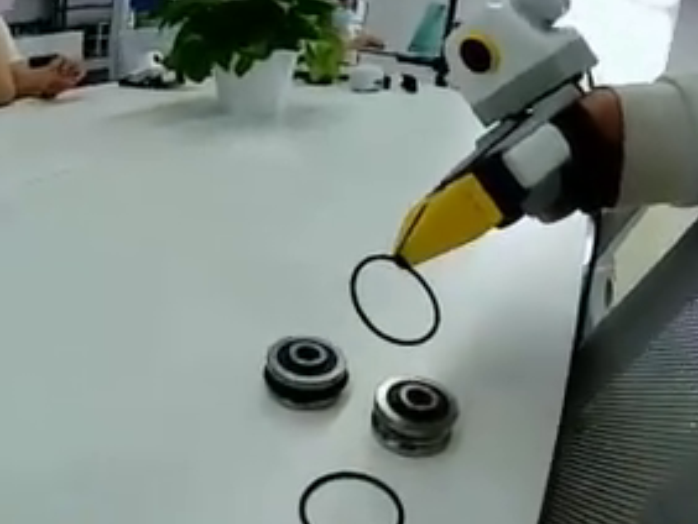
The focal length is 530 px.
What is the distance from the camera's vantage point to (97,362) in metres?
0.27

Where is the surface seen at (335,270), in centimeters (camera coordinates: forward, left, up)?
(40.3, 1.1, -0.7)

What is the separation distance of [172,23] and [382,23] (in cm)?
523.1

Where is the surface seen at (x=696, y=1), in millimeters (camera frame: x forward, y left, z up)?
(4079, -3514, 2887)

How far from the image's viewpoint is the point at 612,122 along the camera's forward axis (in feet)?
0.89

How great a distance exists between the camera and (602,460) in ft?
0.79

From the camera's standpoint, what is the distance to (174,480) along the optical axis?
0.672 ft

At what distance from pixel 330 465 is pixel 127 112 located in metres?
0.87

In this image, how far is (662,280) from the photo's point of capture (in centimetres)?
31.3

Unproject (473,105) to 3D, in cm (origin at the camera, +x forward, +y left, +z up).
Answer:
(30.5, -7.5, 9.8)

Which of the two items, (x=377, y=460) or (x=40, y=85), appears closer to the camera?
(x=377, y=460)

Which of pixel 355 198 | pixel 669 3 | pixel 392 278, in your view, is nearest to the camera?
pixel 392 278

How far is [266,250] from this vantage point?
0.42 metres

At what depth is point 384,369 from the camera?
297mm

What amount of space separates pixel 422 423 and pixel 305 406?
0.198 ft

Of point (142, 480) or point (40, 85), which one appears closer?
point (142, 480)

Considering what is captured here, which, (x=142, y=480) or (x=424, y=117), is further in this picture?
(x=424, y=117)

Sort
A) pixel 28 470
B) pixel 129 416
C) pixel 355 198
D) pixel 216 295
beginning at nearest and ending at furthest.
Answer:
1. pixel 28 470
2. pixel 129 416
3. pixel 216 295
4. pixel 355 198

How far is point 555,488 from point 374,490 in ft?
0.38

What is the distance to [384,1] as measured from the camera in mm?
5372

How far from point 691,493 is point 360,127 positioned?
2.820 ft

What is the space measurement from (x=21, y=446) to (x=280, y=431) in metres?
0.13

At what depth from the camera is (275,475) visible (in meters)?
0.21
